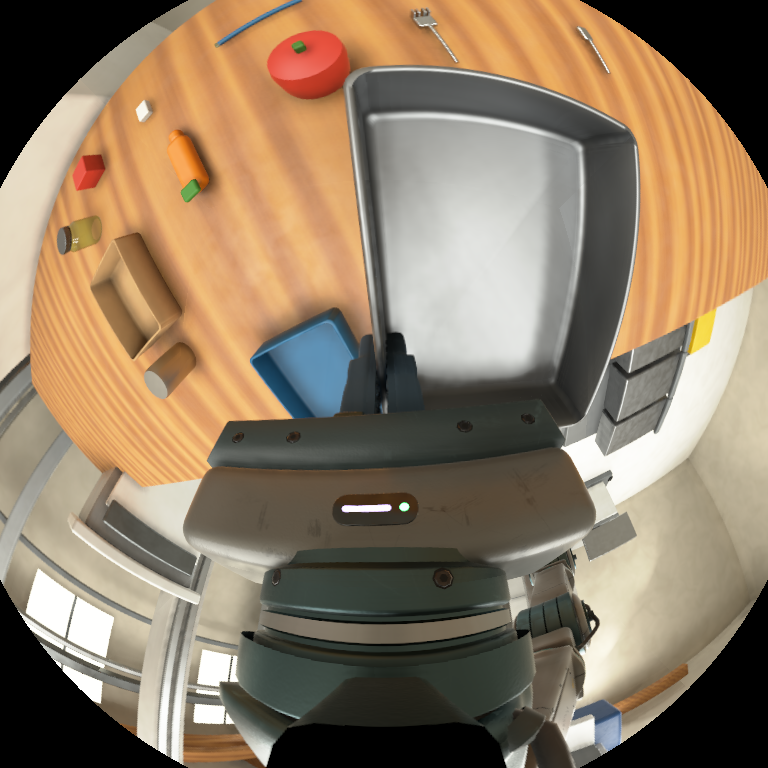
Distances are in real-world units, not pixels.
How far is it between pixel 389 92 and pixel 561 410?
212mm

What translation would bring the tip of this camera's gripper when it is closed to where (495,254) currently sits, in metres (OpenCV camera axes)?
(0.064, -0.051, -0.036)

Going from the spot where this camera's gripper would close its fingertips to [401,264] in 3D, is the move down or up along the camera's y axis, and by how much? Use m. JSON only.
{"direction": "up", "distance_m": 0.042}

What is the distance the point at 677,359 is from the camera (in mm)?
871

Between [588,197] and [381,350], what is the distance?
6.30 inches

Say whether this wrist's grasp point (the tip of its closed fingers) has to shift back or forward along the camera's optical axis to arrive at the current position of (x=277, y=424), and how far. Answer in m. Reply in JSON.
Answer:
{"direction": "back", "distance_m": 0.083}

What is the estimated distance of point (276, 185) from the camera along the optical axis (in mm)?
233

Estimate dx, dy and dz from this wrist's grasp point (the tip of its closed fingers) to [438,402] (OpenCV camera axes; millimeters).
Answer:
(38, 36, 15)

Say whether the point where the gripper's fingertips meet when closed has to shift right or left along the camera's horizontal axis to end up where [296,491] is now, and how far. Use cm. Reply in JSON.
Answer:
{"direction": "left", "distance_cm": 2.1}

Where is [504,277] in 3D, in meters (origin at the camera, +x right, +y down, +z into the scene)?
(0.072, -0.063, 0.134)

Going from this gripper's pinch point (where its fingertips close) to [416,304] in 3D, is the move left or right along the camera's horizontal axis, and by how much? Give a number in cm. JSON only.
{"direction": "right", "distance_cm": 1.9}

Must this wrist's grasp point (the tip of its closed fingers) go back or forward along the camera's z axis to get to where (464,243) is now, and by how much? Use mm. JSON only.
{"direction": "back", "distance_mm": 38}

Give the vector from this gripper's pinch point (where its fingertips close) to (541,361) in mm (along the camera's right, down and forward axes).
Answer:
(118, 6, 6)

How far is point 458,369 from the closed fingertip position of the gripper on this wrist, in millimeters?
54

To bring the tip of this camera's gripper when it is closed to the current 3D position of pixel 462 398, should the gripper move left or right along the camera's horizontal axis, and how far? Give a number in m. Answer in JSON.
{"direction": "right", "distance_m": 0.056}

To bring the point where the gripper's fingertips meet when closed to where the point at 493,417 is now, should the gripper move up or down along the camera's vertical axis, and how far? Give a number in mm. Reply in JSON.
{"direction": "down", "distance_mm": 33}

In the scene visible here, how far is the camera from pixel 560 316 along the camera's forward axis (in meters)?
0.147

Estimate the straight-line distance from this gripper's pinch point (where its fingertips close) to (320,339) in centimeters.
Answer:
21.8

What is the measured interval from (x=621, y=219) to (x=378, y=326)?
0.476ft

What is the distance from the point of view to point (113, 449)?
2.049ft
